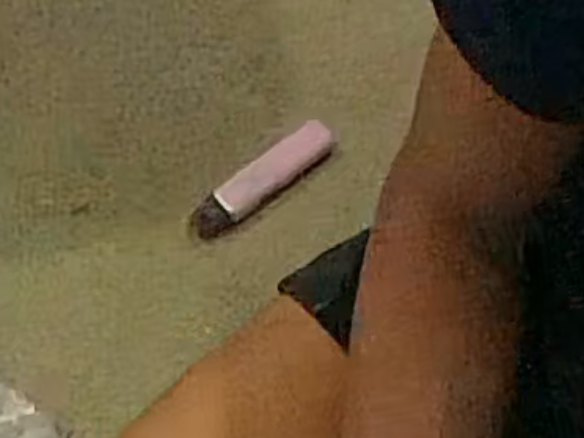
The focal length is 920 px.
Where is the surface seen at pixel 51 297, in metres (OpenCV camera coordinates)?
(-0.155, 0.051, 0.614)

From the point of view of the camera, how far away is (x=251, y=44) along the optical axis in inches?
26.92

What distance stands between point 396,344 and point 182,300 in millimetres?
213

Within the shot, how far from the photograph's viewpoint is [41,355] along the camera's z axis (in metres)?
0.603

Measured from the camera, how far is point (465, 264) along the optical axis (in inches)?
16.40

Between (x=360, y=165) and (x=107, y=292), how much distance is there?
0.187 meters

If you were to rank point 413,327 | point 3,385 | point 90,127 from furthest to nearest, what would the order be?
point 90,127, point 3,385, point 413,327

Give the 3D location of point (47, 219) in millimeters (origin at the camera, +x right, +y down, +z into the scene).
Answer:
(-163, 0, 636)

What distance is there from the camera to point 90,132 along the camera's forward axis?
0.668 meters

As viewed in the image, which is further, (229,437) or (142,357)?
(142,357)

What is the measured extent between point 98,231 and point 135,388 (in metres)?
0.110

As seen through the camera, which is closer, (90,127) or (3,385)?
(3,385)

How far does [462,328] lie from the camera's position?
0.425 metres

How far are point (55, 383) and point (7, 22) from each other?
0.266 meters

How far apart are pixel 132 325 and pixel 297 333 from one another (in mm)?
173

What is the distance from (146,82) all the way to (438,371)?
346mm

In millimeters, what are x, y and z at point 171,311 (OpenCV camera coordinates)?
(-77, 60, 607)

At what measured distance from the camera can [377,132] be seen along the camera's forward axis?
2.089ft

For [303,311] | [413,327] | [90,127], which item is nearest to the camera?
[413,327]

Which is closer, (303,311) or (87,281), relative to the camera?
(303,311)

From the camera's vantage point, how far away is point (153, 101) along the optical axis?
67.4 centimetres

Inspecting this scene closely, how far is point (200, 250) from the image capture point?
2.014 feet

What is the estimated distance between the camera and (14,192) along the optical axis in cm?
64.6
